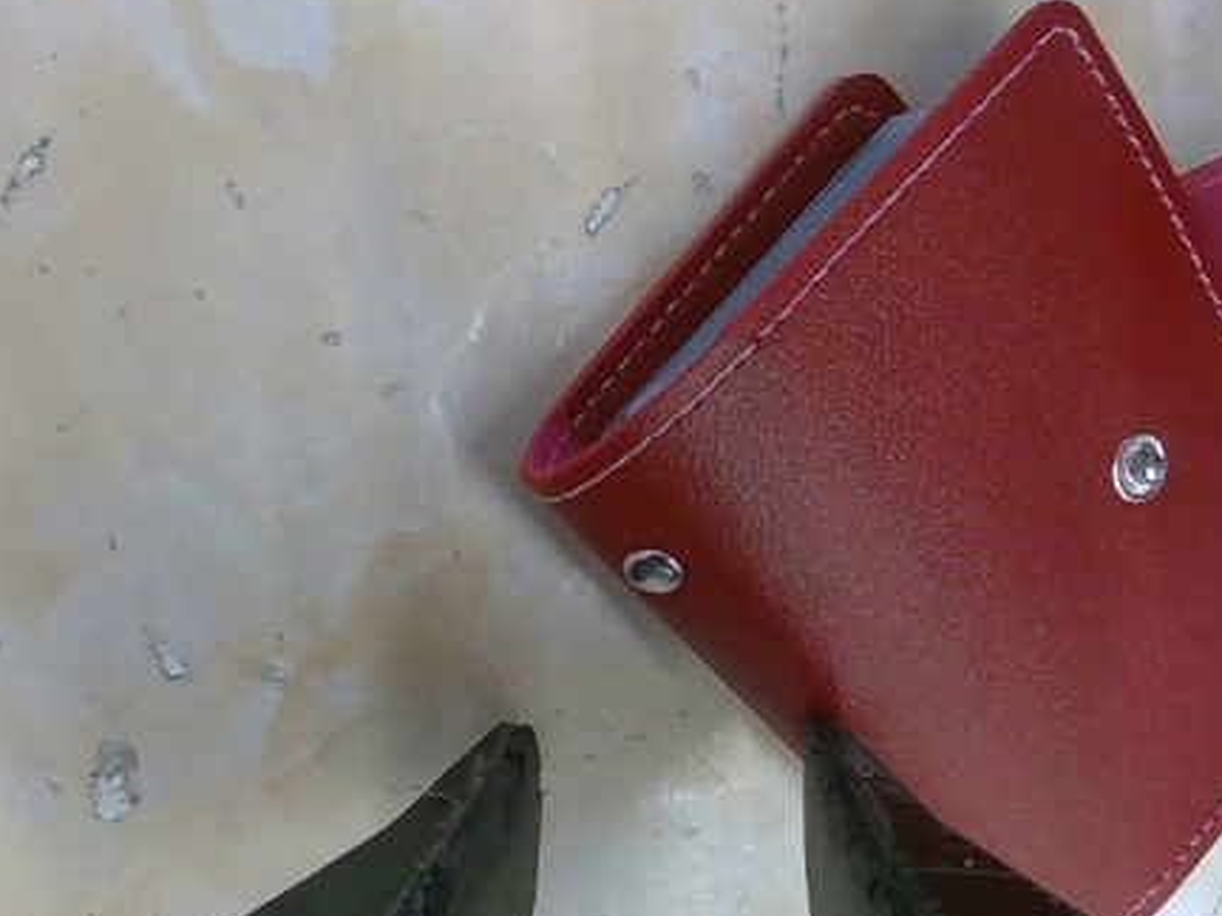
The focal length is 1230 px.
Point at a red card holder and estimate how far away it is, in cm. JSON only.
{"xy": [1075, 645], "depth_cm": 15.5}
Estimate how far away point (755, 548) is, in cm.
13.6
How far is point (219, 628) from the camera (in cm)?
13.8
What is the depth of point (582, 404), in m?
0.14
